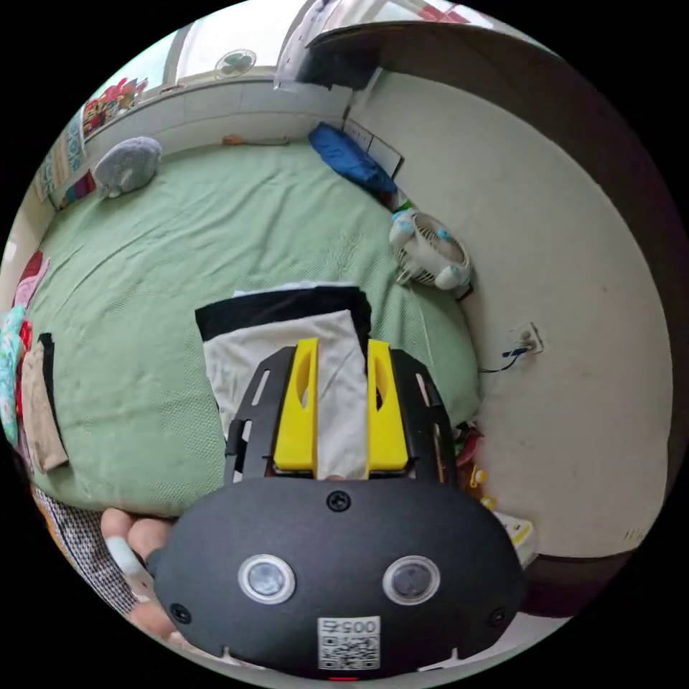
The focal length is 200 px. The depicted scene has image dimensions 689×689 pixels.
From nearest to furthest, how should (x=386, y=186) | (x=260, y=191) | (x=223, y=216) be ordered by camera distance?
1. (x=223, y=216)
2. (x=260, y=191)
3. (x=386, y=186)

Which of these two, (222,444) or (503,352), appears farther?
(503,352)

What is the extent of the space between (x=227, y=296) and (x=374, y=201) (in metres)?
0.642

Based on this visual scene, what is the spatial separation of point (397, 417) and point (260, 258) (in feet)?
1.531

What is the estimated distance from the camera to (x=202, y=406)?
28.6 centimetres

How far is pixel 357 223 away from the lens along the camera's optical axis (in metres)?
0.545

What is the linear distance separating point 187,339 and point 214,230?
0.310 m

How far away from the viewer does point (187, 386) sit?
0.939 ft

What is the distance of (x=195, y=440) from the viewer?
0.264 meters

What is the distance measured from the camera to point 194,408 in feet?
0.921

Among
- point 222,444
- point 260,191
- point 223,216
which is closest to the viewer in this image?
point 222,444

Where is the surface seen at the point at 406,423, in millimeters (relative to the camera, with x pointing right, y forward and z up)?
(22, 70, -28)

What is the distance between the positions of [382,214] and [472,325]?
1.630 ft

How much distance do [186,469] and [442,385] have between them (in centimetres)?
54.8

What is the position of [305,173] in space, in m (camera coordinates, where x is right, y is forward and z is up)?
(-0.163, 0.596, 0.686)

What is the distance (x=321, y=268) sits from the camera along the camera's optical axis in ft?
1.475

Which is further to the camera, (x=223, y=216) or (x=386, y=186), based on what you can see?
(x=386, y=186)

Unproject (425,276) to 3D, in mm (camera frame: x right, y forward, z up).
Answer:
(198, 461, 182)

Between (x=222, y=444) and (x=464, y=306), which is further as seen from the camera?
(x=464, y=306)

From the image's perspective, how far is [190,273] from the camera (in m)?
0.349

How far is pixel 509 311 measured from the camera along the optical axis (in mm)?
461

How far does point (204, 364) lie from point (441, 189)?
0.847m

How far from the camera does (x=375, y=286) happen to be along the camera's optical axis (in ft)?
1.516
